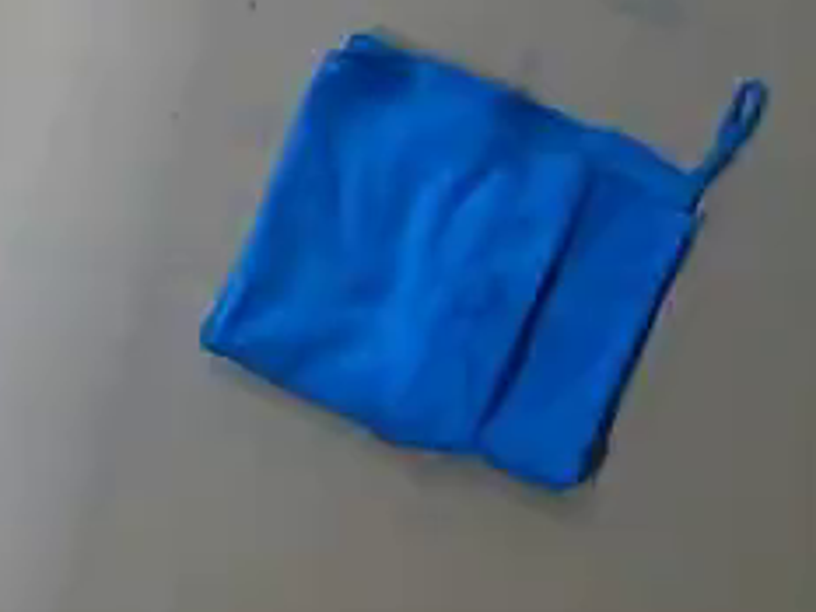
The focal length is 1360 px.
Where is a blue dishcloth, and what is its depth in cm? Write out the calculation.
Position in the image: (464, 253)
Endpoints: (291, 135), (660, 298)
Size in pixels = sqrt((660 - 291)**2 + (298 - 135)**2) = 403 px
True size ~ 16.9 cm
Distance from the camera = focal length * true size / size in pixels = 1360 * 16.9 / 403 = 57.0 cm
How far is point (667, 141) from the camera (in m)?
0.562
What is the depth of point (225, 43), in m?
0.562
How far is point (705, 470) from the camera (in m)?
0.583
